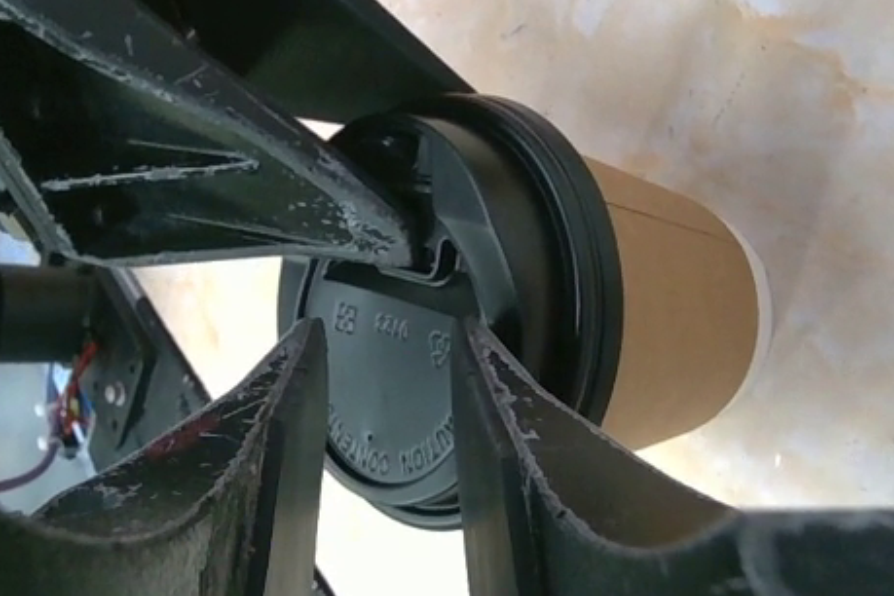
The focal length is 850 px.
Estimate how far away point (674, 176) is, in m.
0.237
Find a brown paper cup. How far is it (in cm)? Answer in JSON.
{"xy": [692, 273], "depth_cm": 18.0}
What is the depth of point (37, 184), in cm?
17.3
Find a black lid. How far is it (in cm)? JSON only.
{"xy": [468, 156], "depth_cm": 15.4}
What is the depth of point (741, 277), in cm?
20.6
